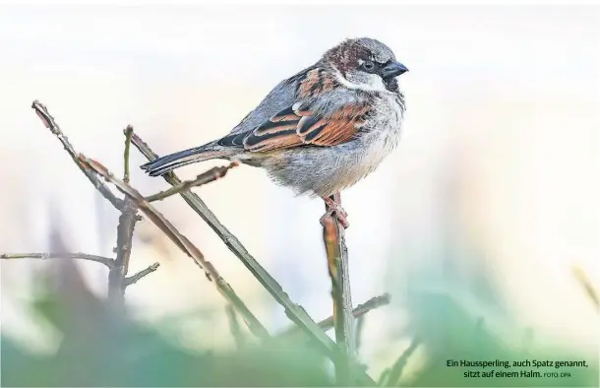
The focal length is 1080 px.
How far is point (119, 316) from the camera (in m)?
0.435
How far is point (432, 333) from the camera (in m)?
0.457
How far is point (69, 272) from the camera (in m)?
0.436
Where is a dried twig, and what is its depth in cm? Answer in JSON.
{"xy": [181, 245], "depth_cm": 50.0}
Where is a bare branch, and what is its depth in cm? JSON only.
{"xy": [251, 263], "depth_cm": 56.4}
